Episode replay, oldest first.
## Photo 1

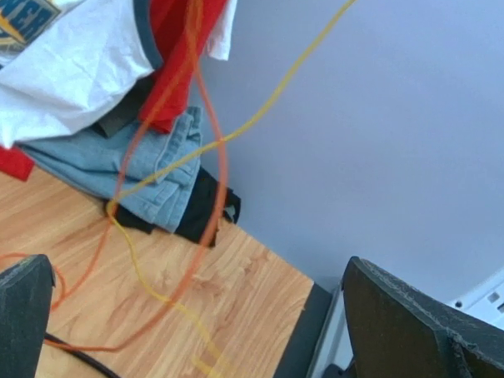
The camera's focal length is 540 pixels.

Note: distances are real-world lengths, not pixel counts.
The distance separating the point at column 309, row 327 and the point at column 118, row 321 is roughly 262mm.
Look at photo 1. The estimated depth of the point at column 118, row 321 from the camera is 502mm.
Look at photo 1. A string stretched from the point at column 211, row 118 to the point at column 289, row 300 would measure 277mm.
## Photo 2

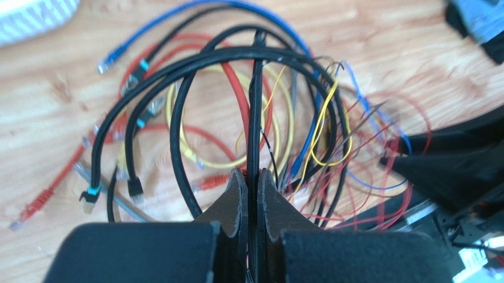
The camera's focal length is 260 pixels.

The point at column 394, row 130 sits 405mm from the camera.
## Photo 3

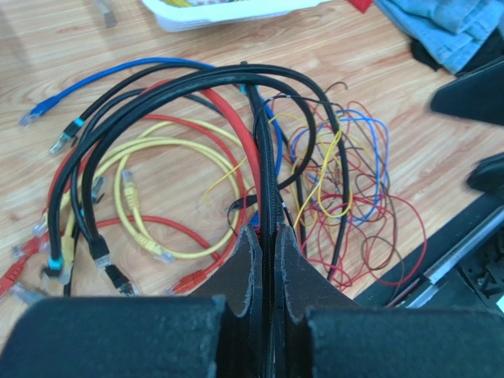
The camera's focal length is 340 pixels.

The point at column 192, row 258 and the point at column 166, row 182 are 89mm apart.
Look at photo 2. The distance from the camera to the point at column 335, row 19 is 397mm.
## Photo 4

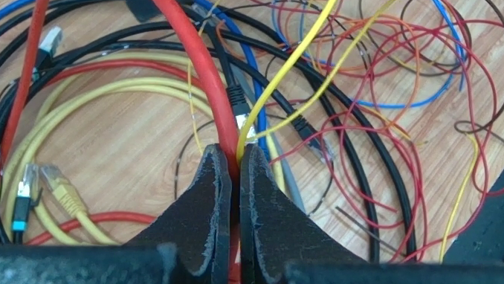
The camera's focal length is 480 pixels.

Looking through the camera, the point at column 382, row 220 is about 332mm away.
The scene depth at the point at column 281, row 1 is 403mm.
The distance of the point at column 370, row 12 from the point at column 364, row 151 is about 128mm.
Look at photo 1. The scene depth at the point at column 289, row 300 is 688mm.
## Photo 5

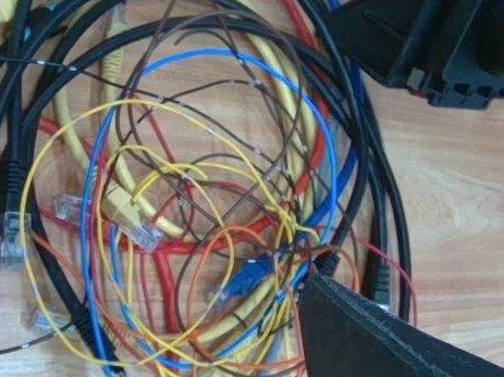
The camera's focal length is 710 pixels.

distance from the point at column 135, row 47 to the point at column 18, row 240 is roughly 119mm
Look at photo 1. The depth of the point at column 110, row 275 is 546mm.
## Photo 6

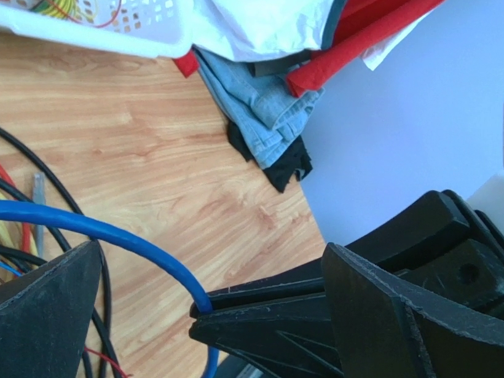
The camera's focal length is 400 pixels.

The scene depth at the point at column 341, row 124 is 734mm.
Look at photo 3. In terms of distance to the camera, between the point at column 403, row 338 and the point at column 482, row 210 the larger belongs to the point at column 482, row 210.
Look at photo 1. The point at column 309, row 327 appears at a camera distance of 670mm.
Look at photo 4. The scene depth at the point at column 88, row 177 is 334mm.
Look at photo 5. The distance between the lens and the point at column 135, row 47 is 350mm.
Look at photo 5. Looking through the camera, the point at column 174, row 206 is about 346mm away.
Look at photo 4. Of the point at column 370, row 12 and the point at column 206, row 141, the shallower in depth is the point at column 206, row 141.
